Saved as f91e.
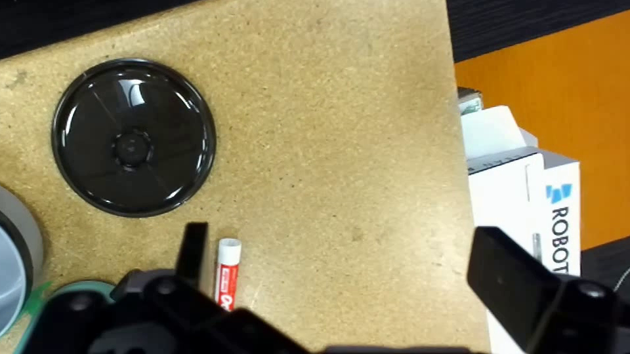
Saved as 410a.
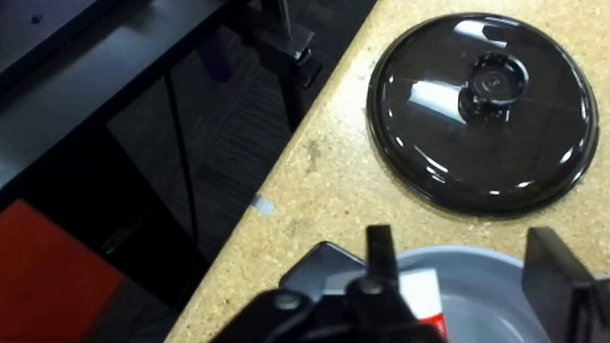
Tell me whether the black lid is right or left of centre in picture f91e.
Left
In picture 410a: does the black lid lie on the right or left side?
Right
